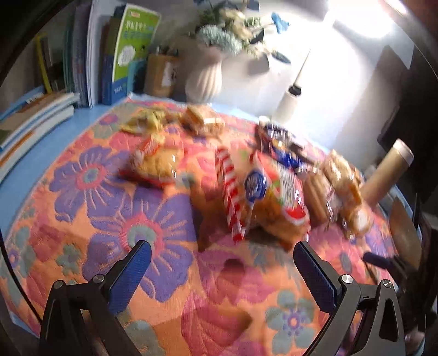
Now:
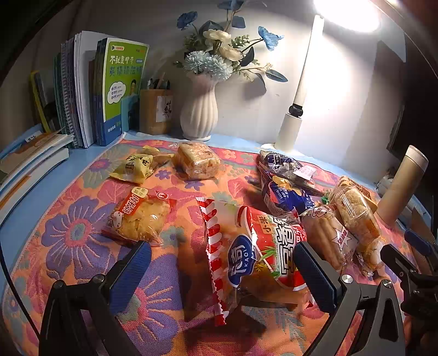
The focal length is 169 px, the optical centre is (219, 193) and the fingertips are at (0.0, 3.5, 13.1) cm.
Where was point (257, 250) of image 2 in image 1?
[268, 180]
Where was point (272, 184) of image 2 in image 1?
[271, 145]
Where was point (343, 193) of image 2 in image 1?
[332, 161]
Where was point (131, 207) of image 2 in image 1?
[151, 149]
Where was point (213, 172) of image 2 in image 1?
[218, 132]
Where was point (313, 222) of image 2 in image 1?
[305, 179]
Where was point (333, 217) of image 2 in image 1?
[322, 177]
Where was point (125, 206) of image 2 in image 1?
[146, 147]
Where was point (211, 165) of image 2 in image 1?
[217, 126]
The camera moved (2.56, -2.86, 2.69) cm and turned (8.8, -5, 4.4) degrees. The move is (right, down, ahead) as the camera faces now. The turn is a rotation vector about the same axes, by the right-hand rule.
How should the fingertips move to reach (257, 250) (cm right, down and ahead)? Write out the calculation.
In image 1: (268, 180)
Lens distortion: too large to triangulate
Depth by eye ≈ 9.7 cm
Right of the camera ≈ 2.3 cm
Down from the camera ≈ 3.4 cm
Offset = (right, down, depth) − fingertips = (2.3, 3.4, 9.7) − (0.0, 3.5, 13.1) = (2.3, -0.1, -3.4) cm
Between the fingers? maybe
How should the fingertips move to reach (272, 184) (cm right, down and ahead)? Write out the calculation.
In image 1: (271, 145)
Lens distortion: too large to triangulate
Depth by eye ≈ 20.1 cm
Right of the camera = (x − centre x) × depth / focal length = (272 − 219) × 20.1 / 169 = 6.3 cm
Down from the camera = (y − centre y) × depth / focal length = (184 − 193) × 20.1 / 169 = -1.1 cm
Offset = (right, down, depth) − fingertips = (6.3, -1.1, 20.1) − (0.0, 3.5, 13.1) = (6.3, -4.6, 7.0) cm
Between the fingers? no
